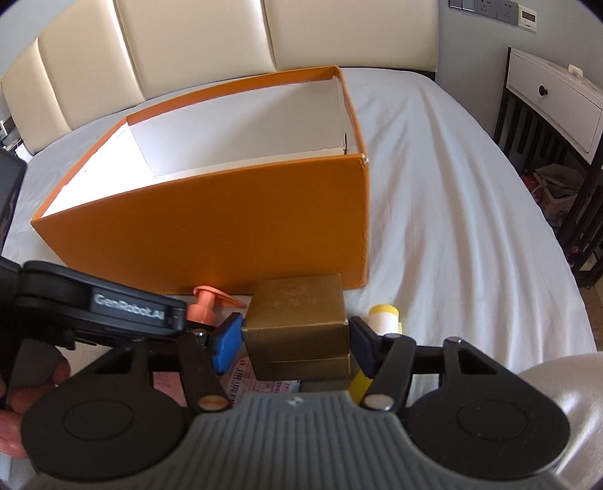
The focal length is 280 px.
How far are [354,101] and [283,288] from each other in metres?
0.432

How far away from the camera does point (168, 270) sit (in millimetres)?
209

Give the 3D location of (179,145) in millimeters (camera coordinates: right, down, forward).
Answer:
(-163, -150, 345)

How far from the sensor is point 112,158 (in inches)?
11.51

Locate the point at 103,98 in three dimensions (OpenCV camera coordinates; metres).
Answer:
(-0.711, -0.567, 0.730)

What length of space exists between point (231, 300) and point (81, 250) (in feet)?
0.480

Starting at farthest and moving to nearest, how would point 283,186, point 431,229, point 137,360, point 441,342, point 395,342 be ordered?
point 431,229 > point 441,342 > point 283,186 > point 395,342 > point 137,360

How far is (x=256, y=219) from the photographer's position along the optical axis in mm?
162

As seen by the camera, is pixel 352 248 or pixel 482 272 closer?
pixel 352 248

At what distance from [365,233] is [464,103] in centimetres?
89.5

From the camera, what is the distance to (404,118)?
0.391 metres

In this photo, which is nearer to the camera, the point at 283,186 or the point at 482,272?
the point at 283,186

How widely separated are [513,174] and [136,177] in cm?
52.6

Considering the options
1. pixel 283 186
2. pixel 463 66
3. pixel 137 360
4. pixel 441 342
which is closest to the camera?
pixel 137 360

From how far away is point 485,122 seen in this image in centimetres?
74.6

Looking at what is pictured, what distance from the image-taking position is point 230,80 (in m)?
0.695

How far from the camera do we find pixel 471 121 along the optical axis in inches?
15.33

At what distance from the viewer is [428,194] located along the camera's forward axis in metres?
0.271

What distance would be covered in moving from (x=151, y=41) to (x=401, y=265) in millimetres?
918

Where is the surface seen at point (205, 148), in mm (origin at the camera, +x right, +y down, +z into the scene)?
(-126, -144, 353)

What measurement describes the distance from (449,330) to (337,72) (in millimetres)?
267

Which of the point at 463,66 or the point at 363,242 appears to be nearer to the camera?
the point at 363,242

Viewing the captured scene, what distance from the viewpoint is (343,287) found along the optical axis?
0.703 feet
